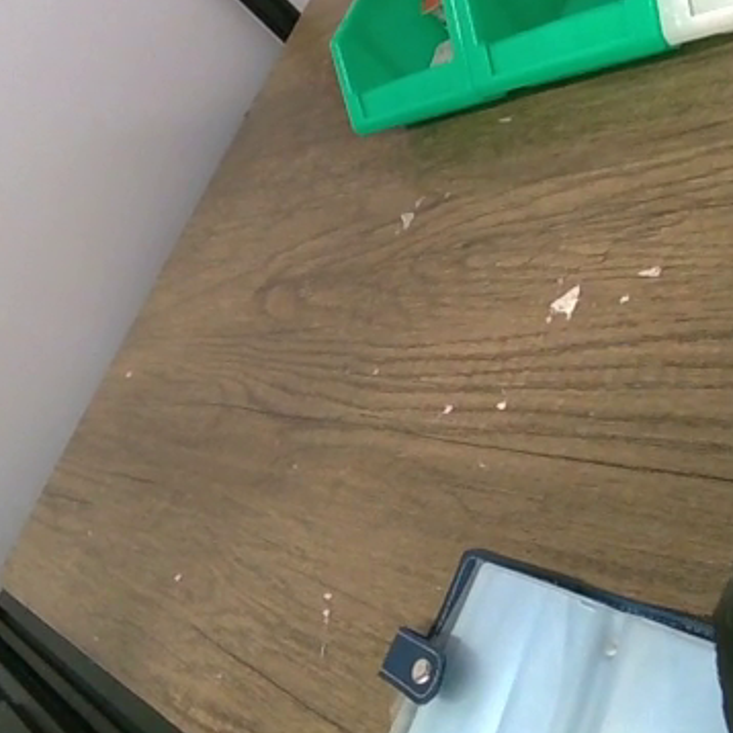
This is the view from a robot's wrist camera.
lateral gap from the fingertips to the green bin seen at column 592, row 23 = right by 12.8 cm
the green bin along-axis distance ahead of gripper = 36.7 cm
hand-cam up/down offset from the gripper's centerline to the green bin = up by 3.9 cm
